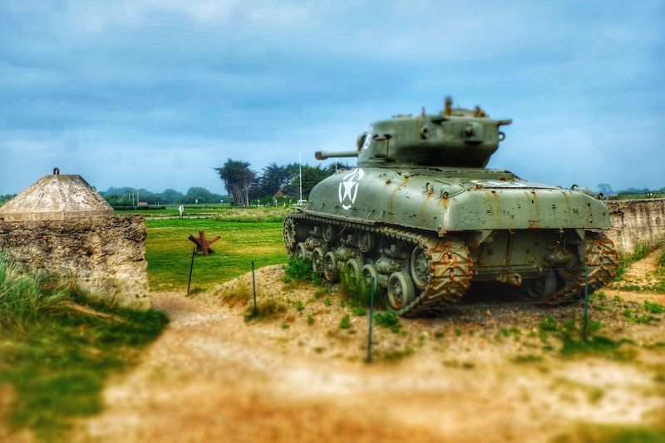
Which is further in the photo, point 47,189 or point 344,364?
point 47,189

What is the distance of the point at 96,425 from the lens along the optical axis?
16.9 ft

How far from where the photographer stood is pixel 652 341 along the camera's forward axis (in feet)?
26.9

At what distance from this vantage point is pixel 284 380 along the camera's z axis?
6.57 metres

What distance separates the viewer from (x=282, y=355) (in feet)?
25.1

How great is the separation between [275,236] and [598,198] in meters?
19.0

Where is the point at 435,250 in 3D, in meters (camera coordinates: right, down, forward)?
(1.53, 0.43, 8.17)

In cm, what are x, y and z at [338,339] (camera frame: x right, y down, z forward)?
(9, 177, 830)

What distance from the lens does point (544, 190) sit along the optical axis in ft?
29.7

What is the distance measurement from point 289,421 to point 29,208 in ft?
24.2

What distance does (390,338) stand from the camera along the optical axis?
26.8ft

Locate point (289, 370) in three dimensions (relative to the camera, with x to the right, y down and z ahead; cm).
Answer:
(-54, 187, 696)

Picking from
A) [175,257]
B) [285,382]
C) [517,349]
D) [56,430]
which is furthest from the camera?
[175,257]

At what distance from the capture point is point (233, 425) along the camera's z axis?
524 centimetres

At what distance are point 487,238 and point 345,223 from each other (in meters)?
3.69

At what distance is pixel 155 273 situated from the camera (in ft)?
52.3

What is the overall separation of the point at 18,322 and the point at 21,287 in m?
0.82

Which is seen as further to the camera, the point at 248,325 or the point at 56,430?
the point at 248,325

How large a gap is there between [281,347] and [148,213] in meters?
48.3

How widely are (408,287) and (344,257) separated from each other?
9.35 feet

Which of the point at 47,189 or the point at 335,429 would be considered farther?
the point at 47,189

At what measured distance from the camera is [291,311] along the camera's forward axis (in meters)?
10.2

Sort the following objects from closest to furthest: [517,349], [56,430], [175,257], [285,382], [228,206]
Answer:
1. [56,430]
2. [285,382]
3. [517,349]
4. [175,257]
5. [228,206]
